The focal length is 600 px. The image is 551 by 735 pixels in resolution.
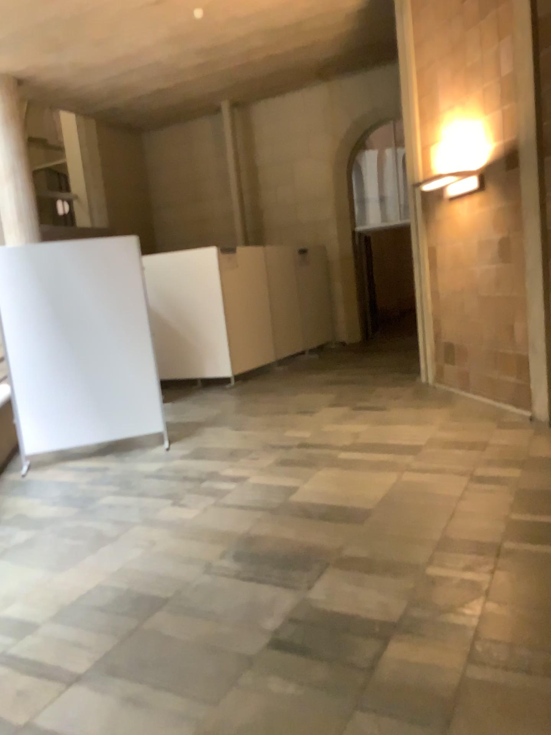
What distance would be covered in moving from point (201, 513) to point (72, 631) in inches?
50.3

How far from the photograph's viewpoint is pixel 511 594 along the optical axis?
8.43ft

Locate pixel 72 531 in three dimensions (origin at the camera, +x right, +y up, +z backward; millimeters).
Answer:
(-1289, -1043, -3771)

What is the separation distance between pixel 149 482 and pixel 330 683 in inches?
105

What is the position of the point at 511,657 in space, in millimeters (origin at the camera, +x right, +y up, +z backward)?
(854, -1065, -2186)

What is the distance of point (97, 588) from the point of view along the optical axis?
299cm

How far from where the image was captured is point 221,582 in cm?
293

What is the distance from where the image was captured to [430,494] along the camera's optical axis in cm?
378

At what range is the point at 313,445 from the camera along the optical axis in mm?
4953

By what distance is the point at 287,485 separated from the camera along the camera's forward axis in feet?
13.7

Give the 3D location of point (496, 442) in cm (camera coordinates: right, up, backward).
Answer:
(168, -59, -457)

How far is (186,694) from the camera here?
84.8 inches

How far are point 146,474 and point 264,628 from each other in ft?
8.10

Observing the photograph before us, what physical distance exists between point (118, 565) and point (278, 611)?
41.4 inches

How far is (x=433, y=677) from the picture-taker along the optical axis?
6.95ft

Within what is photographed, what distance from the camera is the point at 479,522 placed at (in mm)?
3303
